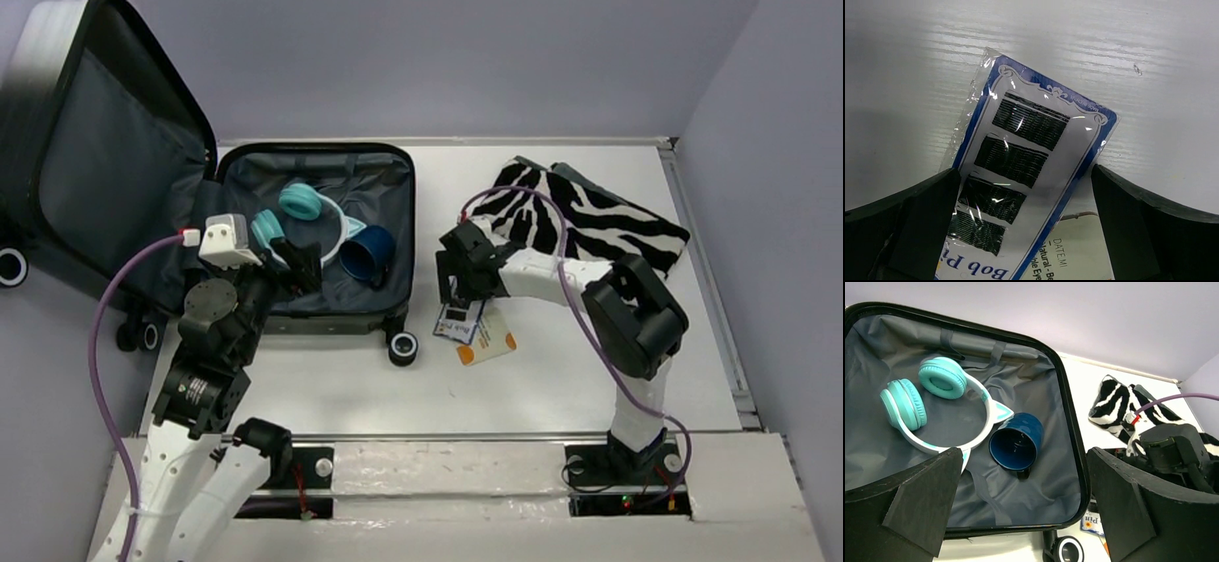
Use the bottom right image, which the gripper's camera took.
Operator: left or right of the jaws: the mug near (1016, 445)
Robot: Left
Operator: Find the distance between the mug near (1016, 445) and the camera. Report lengths in centimetres.
Robot: About 47.6 cm
